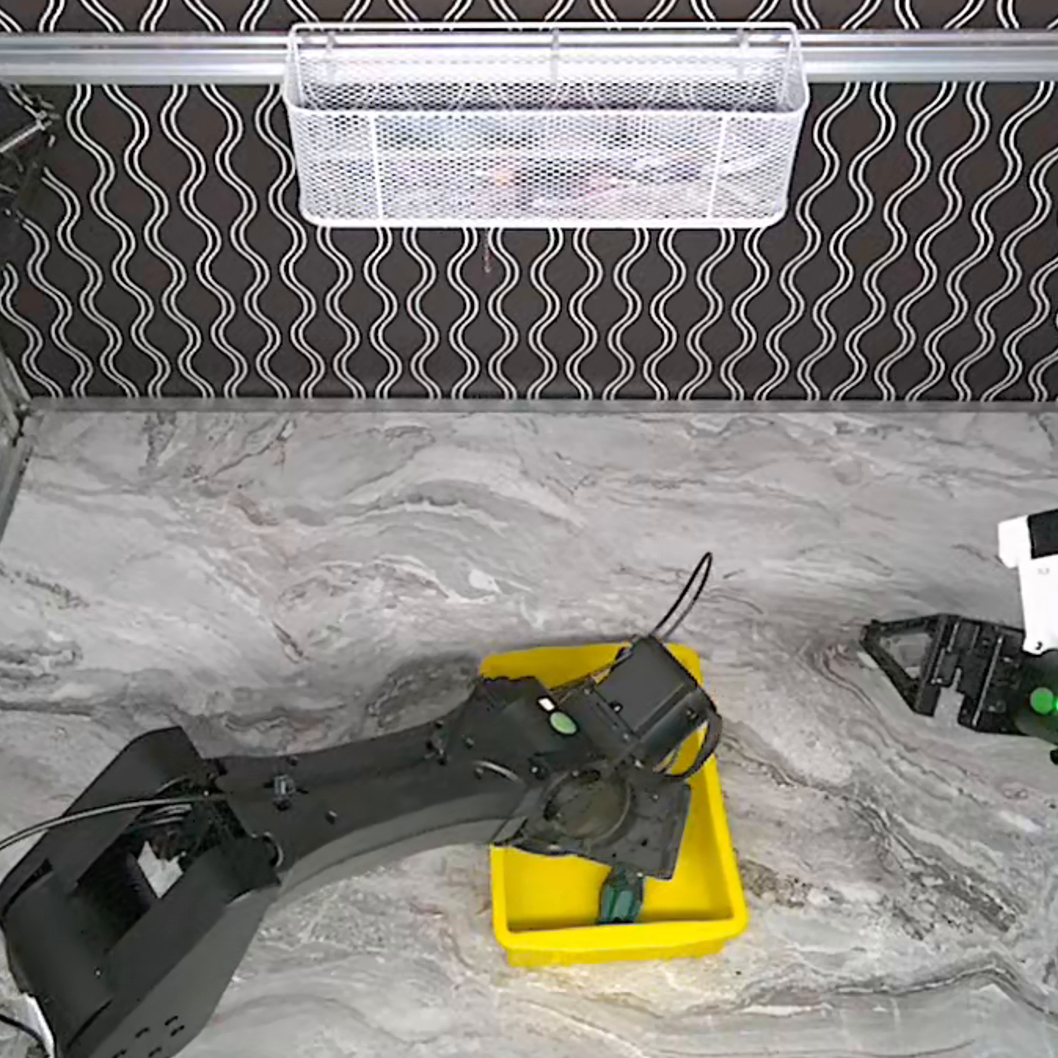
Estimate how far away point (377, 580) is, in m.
1.089
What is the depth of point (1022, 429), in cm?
122.3
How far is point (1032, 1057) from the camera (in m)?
0.832
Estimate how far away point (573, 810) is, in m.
0.644
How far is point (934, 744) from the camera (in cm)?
98.5
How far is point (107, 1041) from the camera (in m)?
0.461
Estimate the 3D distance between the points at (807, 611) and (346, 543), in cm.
43.5
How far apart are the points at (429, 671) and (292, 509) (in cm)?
23.5
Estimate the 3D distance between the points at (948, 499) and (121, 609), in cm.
80.4
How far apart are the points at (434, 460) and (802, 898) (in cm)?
55.1
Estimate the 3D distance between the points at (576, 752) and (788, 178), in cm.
53.2
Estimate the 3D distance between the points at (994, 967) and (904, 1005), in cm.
7.6
